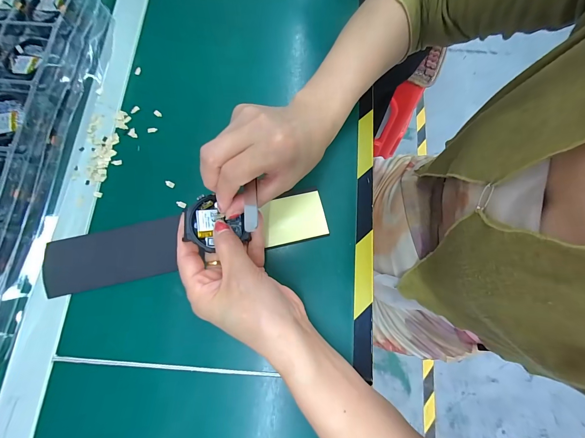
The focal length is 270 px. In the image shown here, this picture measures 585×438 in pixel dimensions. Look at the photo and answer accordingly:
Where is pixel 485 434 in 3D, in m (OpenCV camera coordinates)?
(0.650, 0.727, 0.894)

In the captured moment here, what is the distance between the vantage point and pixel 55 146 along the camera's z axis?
297 millimetres

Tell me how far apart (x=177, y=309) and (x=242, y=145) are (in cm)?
17.9

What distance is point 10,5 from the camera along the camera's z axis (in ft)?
0.96

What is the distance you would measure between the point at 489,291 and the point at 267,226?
0.661 ft

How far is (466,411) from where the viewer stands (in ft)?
3.01

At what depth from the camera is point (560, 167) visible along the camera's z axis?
179 mm

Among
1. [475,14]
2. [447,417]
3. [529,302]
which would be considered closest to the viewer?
[529,302]

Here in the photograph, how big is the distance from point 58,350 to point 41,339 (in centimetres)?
2.1

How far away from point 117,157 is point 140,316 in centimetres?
17.8

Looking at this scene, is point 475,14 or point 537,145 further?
point 475,14

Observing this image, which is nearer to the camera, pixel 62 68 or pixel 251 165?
pixel 251 165

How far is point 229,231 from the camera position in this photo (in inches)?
8.21

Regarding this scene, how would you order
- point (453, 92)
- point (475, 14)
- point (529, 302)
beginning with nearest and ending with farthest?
1. point (529, 302)
2. point (475, 14)
3. point (453, 92)

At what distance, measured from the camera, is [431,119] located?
1.12 m

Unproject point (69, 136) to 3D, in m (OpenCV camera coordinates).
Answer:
(-0.261, -0.096, 0.312)

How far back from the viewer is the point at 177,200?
0.954 ft

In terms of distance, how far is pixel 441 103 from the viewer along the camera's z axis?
3.544 feet

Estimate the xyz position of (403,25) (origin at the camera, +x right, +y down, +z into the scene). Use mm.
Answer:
(108, -189, 260)

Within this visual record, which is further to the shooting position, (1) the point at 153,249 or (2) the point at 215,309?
(1) the point at 153,249

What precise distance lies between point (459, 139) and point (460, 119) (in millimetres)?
1026

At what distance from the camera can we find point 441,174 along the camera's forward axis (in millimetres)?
318

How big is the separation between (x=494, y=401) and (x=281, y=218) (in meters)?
1.14
